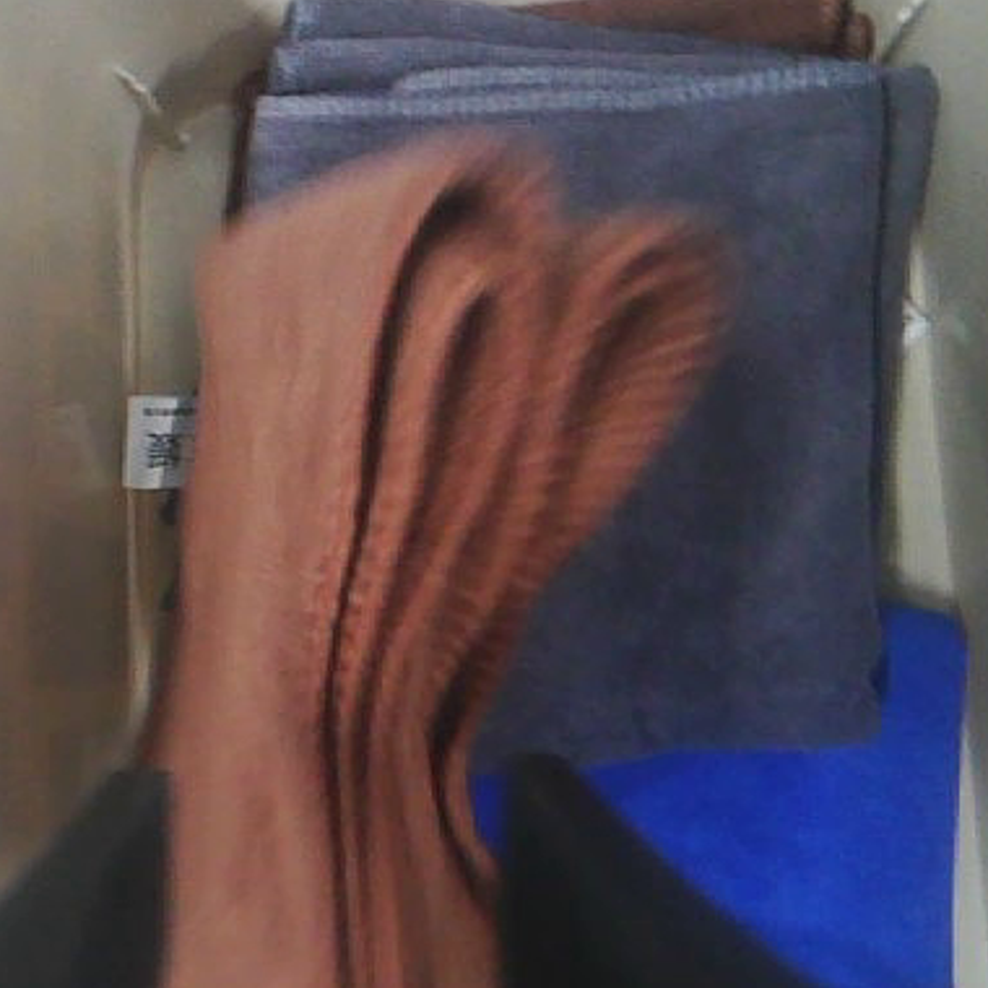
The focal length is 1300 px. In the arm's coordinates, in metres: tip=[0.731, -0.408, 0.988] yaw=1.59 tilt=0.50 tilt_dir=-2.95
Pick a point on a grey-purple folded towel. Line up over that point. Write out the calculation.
Grey-purple folded towel: at (737, 412)
Spot straight below the gripper: (374, 751)
Gap right in the picture ≈ 0.085 m
Gap up in the picture ≈ 0.078 m
Picture right, in the arm's axes = (cos(yaw), sin(yaw)) = (cos(1.59), sin(1.59)) = (-0.019, 1.000)
Picture up, in the arm's axes = (-sin(yaw), cos(yaw)) = (-1.000, -0.019)
Move = gap right · picture right + gap up · picture up = 0.085 · (-0.019, 1.000) + 0.078 · (-1.000, -0.019) = (-0.080, 0.084) m
Target = tip + move = (0.731, -0.408) + (-0.080, 0.084) = (0.651, -0.324) m
Length of the move = √((-0.080)² + 0.084²) = 0.116 m
Lined up already (within 0.02 m)? 0.116 ≥ 0.02, so no
